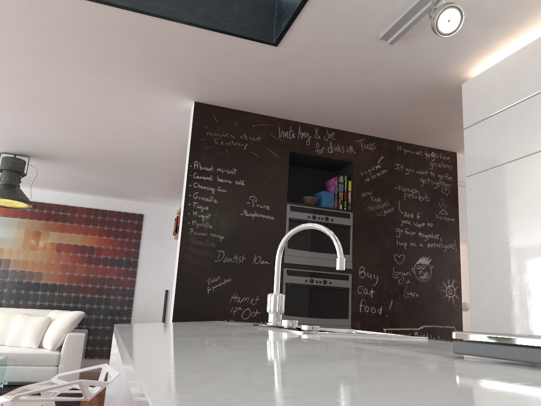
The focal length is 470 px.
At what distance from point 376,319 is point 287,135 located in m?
1.64

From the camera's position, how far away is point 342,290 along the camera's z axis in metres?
3.70

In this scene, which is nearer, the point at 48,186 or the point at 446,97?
the point at 446,97

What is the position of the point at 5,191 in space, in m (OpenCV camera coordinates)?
(-2.78, -0.12, 4.91)

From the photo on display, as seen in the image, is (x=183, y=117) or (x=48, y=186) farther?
(x=48, y=186)

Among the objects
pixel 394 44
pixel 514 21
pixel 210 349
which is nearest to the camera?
pixel 210 349

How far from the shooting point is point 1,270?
646cm

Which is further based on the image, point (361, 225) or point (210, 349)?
point (361, 225)

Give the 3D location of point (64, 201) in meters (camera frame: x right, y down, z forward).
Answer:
(-3.04, -0.03, 6.91)

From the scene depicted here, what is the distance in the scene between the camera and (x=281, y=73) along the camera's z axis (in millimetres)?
3117

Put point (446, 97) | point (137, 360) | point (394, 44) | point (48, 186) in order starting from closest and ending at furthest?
point (137, 360) → point (394, 44) → point (446, 97) → point (48, 186)

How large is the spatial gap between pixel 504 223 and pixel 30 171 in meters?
5.44

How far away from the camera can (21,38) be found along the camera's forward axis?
9.43 ft

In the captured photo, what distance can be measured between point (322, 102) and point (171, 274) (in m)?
4.55

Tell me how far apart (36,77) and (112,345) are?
2290mm

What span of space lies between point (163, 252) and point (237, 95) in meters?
4.31

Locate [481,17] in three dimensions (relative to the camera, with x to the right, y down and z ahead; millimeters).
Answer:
(1094, -960, 2429)

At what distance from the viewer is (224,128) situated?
3.65 m

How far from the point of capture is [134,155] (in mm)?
5012

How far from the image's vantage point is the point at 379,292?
12.5ft

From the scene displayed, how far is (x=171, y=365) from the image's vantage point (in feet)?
2.22

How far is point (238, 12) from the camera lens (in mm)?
2720

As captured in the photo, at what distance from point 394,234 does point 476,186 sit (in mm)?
1284
